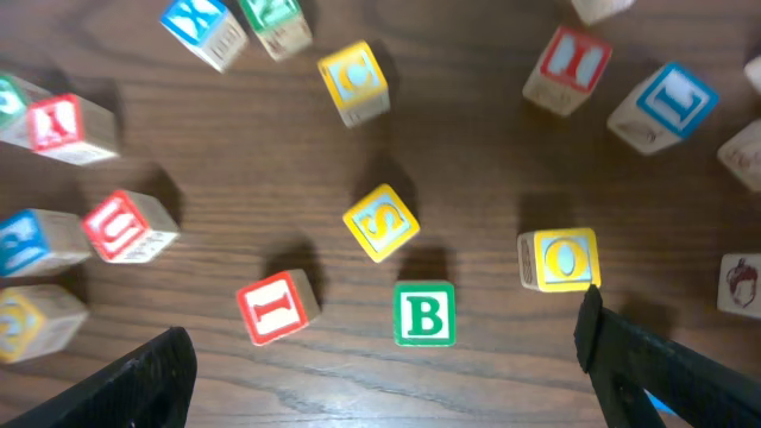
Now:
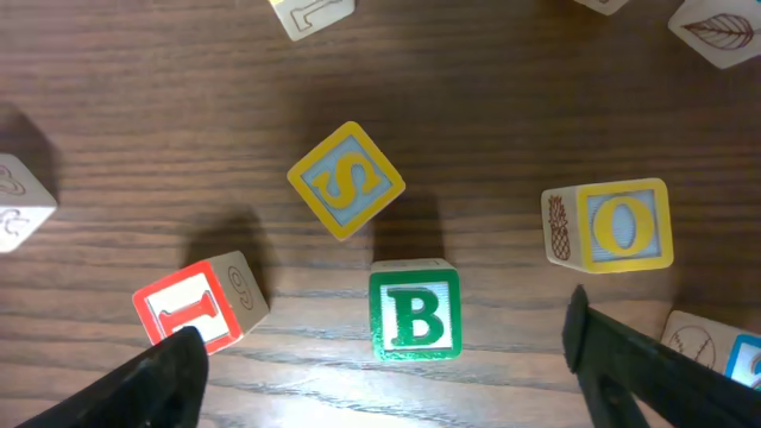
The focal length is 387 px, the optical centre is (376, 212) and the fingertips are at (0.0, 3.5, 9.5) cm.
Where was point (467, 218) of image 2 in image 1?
[465, 253]
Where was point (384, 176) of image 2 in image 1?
[406, 220]
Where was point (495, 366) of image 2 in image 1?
[483, 363]
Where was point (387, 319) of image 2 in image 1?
[404, 316]
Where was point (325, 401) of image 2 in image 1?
[357, 382]
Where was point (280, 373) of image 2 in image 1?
[326, 360]
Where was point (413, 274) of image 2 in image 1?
[423, 286]
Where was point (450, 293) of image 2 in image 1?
[448, 300]
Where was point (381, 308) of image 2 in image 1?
[400, 308]
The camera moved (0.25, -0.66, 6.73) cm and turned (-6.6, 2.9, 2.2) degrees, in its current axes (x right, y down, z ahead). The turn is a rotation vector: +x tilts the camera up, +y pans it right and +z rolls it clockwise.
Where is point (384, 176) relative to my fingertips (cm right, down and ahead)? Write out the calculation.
Match in image 1: (406, 220)
Lens distortion: small
Corrected for the turn = (406, 220) rotated by (6.6, -2.9, -2.2) degrees = (386, 175)
Disparity in x = 386 - 384 = 2 px, too small to triangulate
Estimated depth ≈ 12.8 cm
Right of the camera = (x - centre x) × depth / focal length = (384 - 376) × 12.8 / 387 = 0.3 cm
Down from the camera = (y - centre y) × depth / focal length = (176 - 212) × 12.8 / 387 = -1.2 cm
Offset = (right, down, depth) - fingertips = (0.3, -1.2, 12.8) - (0.0, 3.5, 9.5) = (0.3, -4.7, 3.3) cm
Between the fingers? no
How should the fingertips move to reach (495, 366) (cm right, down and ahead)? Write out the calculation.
Match in image 1: (483, 363)
Lens distortion: small
Corrected for the turn = (483, 363) rotated by (6.6, -2.9, -2.2) degrees = (463, 309)
Disparity in y = 309 - 366 = -57 px
Pixels from centre = 309 - 212 = 97 px
Depth = (focal length × move down - pixels from centre × move ahead) / disparity = (387 × (-0.66) - 97 × 6.73) / (-57) = (-255.42 - 652.81) / (-57) = -908.23 / (-57) = 15.9 cm
Right of the camera = (x - centre x) × depth / focal length = (495 - 376) × 15.9 / 387 = 4.9 cm
Down from the camera = (y - centre y) × depth / focal length = (366 - 212) × 15.9 / 387 = 6.3 cm
Offset = (right, down, depth) - fingertips = (4.9, 6.3, 15.9) - (0.0, 3.5, 9.5) = (4.9, 2.8, 6.4) cm
Between the fingers? no
